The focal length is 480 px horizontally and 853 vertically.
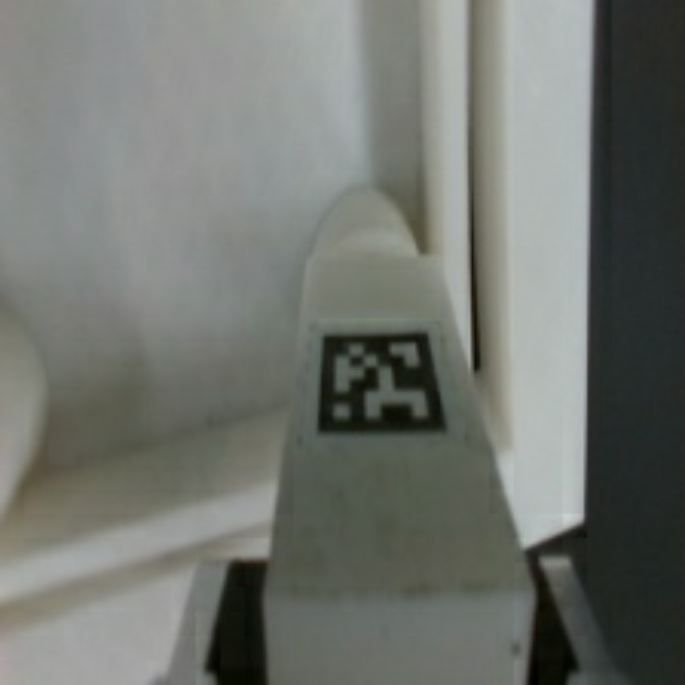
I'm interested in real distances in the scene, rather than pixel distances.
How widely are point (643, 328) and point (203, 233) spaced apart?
0.460 feet

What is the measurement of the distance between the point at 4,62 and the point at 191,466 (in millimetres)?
78

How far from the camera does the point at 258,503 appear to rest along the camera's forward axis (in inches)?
5.17

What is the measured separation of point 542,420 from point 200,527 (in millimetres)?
94

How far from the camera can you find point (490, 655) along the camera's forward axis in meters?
0.061

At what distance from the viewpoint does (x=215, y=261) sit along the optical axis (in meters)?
0.142

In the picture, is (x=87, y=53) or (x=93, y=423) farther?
(x=93, y=423)

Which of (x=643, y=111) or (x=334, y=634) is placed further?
(x=643, y=111)

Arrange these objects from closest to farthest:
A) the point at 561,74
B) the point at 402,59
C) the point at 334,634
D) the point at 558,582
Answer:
the point at 334,634
the point at 558,582
the point at 561,74
the point at 402,59

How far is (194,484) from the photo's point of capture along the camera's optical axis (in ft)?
0.445

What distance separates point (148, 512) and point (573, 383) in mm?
116

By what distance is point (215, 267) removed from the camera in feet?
0.469

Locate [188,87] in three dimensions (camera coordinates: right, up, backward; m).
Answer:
(-0.043, 0.038, -0.132)

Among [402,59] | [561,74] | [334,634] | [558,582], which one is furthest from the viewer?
[402,59]

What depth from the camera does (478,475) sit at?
0.235 ft

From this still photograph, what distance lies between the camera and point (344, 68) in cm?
13.3

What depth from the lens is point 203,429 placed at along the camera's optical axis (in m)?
0.152

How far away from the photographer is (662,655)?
0.191m

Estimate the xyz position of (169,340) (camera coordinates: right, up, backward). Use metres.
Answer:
(-0.054, -0.001, -0.147)

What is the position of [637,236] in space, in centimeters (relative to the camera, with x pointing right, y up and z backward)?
(9.0, 1.7, -15.0)

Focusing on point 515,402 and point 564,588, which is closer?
point 564,588

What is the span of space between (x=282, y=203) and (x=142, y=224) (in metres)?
0.040

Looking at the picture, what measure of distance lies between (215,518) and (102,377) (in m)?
0.047
